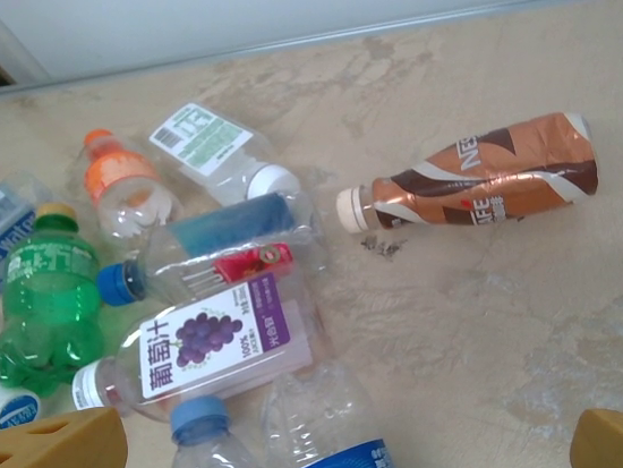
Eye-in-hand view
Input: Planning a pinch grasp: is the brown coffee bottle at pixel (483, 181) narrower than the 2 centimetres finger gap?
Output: no
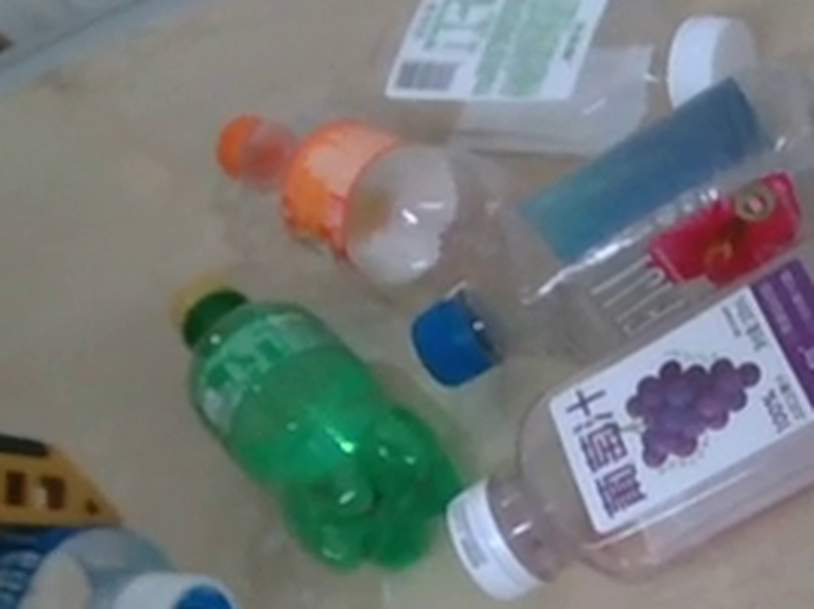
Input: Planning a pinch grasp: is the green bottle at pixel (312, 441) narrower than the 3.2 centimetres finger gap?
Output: no
